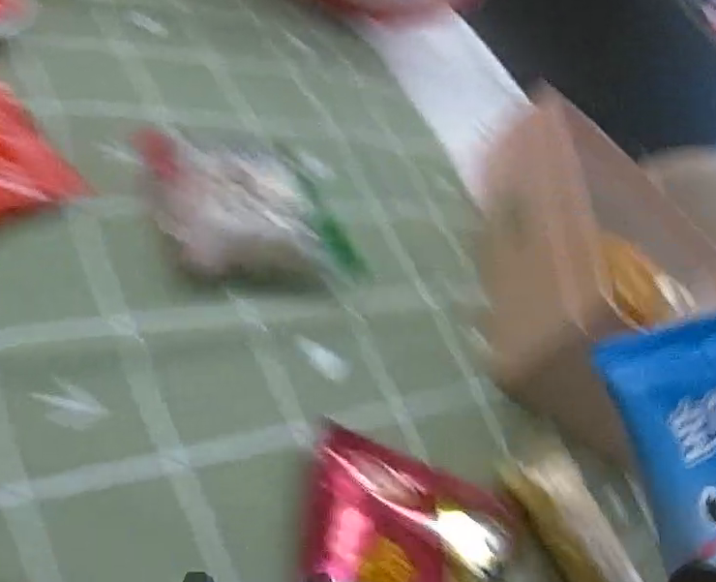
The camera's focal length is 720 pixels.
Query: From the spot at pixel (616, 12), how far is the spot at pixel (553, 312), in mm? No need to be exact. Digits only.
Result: 2041
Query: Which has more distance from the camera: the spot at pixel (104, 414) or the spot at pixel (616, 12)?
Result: spot at pixel (616, 12)
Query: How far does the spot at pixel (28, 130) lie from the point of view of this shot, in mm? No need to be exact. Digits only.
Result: 231
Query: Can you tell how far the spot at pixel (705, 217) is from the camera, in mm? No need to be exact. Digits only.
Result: 779
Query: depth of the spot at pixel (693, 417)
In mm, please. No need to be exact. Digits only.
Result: 191
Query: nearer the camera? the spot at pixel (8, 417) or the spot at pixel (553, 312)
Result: spot at pixel (8, 417)
